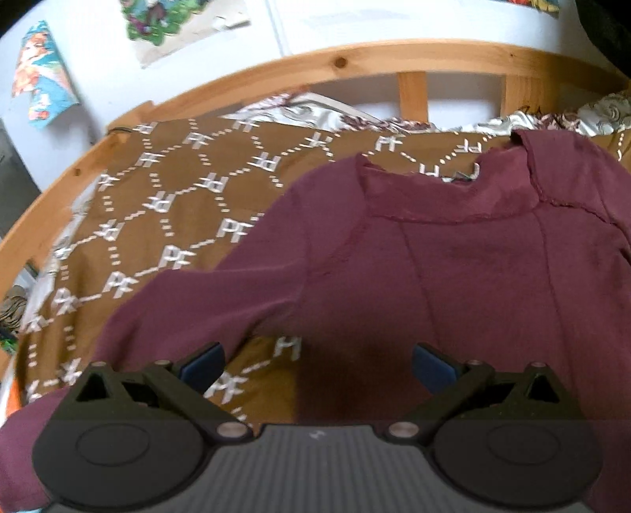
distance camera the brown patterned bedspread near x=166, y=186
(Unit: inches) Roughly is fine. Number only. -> 12
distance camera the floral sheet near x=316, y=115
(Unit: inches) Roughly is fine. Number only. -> 16
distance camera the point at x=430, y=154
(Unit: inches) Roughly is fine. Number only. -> 12
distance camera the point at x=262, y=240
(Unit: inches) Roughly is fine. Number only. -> 12
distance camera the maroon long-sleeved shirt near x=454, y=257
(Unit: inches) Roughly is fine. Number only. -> 10
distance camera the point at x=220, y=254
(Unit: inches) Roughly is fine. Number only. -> 12
